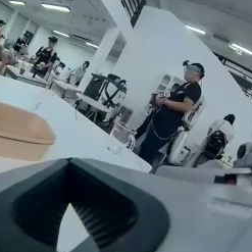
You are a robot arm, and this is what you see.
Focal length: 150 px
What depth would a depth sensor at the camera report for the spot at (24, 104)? Looking through the camera, the spot at (24, 104) is about 1.5 ft away.
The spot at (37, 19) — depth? The range from the camera to the spot at (37, 19) is 12.0 ft.
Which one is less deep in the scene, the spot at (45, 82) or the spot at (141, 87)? Between the spot at (45, 82) and the spot at (141, 87), the lens is nearest to the spot at (45, 82).
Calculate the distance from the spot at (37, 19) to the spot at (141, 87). Straight-line distance, the spot at (37, 19) to the spot at (141, 87): 13.3 ft.
